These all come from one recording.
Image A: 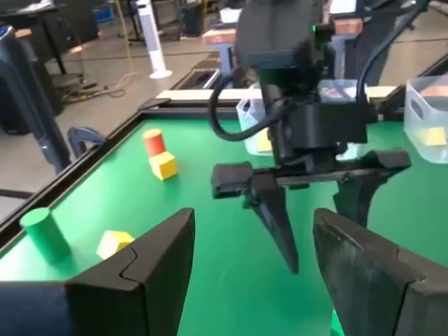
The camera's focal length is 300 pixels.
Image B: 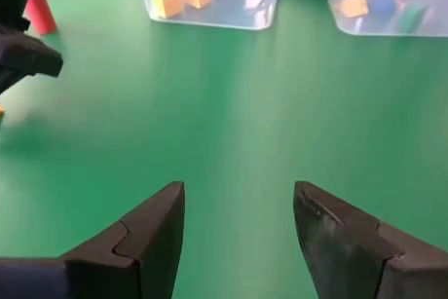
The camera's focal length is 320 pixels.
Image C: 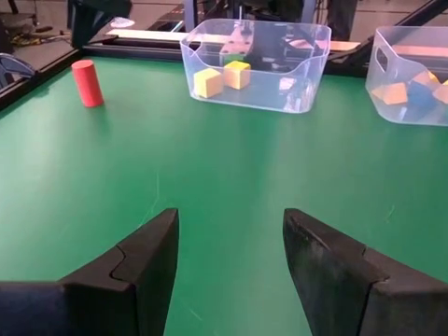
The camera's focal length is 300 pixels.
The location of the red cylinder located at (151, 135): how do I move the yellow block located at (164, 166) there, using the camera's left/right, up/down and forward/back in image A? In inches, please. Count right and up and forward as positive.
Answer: (-0.9, 1.9, 0.2)
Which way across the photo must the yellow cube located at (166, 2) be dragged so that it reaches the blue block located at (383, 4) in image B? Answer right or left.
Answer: right
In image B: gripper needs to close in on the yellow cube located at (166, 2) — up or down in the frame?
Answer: up
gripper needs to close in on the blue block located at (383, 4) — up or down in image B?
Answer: up
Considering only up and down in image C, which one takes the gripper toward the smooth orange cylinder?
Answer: up
